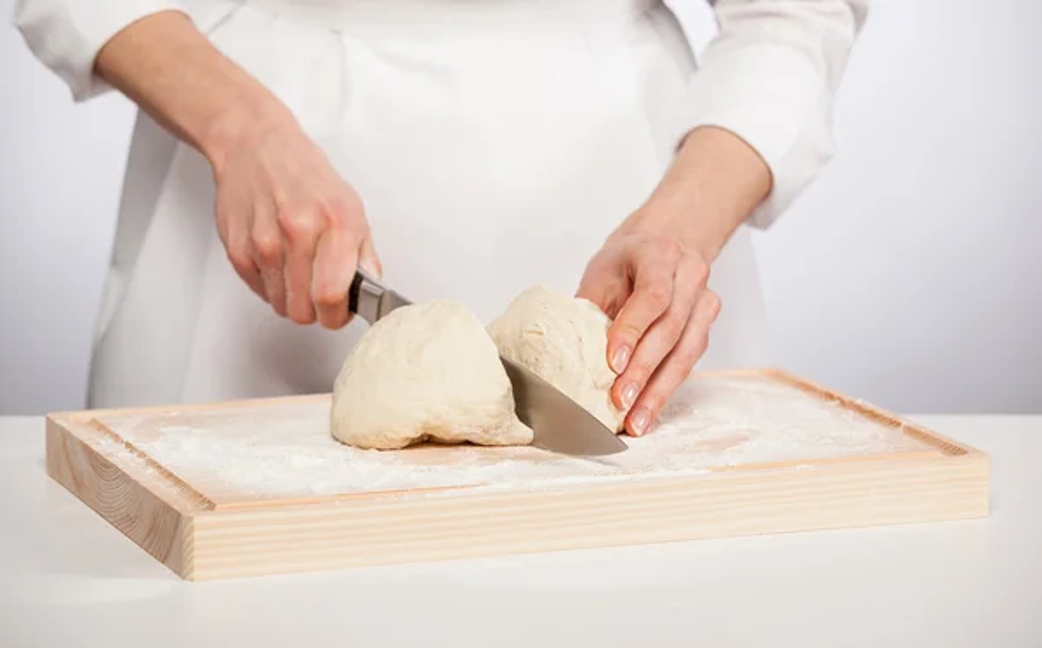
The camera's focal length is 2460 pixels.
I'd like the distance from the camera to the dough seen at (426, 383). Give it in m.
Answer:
About 1.665 meters.
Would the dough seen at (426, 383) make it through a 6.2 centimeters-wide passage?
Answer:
No.
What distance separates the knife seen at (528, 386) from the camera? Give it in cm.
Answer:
About 168.8 centimeters.
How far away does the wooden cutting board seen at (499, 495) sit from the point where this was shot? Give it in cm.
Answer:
About 150.5 centimeters.
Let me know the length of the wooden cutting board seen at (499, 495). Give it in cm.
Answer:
About 58.6 centimeters.
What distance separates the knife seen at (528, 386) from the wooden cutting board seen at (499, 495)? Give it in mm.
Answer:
About 194 millimeters.
